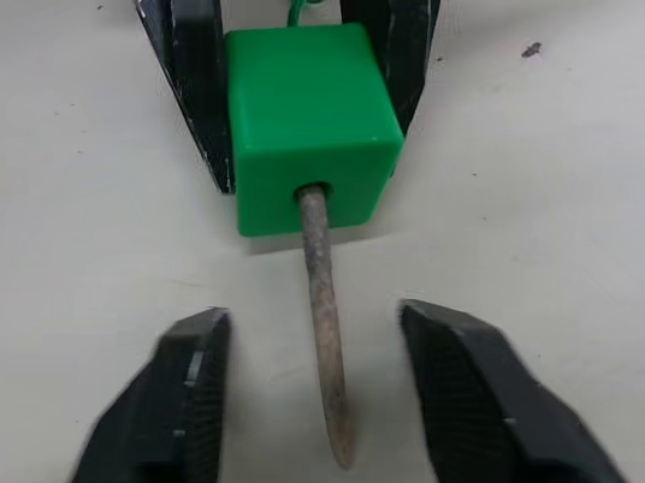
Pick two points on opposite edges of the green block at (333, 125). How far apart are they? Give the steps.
Real size ≈ 3.0 cm
Edges: (232, 134), (396, 121)
Apparent size = sqrt((396 - 232)^2 + (134 - 121)^2) = 165 px
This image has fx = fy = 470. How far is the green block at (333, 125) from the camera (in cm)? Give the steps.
Depth = focal length * real size / apparent size = 470 * 3.0 / 165 = 8.5 cm
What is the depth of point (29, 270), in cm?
10.6
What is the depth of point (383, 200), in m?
0.110
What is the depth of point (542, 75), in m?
0.125
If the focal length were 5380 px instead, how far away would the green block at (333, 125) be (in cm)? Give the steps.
Depth = focal length * real size / apparent size = 5380 * 3.0 / 165 = 97.8 cm
